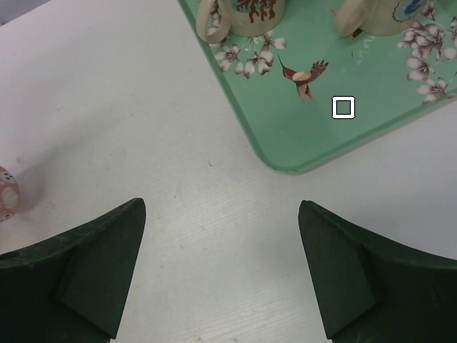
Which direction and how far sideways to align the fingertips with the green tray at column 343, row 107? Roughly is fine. About 15 cm to the right.
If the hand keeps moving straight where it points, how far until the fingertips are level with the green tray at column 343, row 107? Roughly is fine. Around 21 cm to go.
